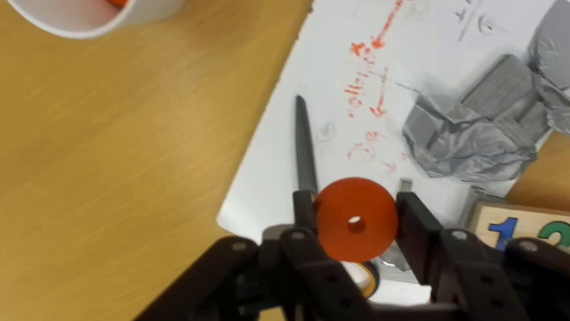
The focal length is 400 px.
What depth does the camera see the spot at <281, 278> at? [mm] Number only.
118

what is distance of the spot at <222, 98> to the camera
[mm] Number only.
328

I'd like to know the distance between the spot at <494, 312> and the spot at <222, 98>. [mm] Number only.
275

